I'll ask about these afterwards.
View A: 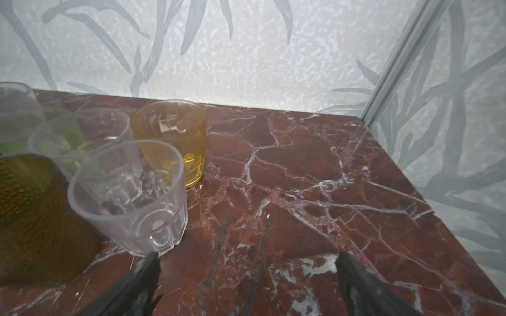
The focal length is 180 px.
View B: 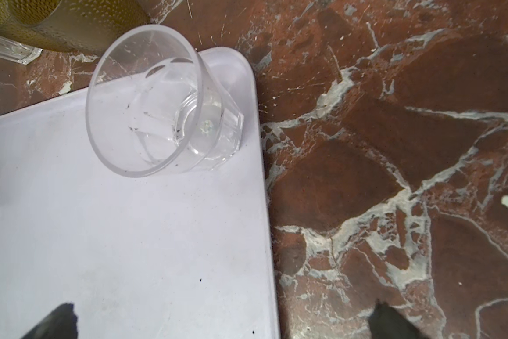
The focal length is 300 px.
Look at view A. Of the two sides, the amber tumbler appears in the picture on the left.
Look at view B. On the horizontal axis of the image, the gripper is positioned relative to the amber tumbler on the right.
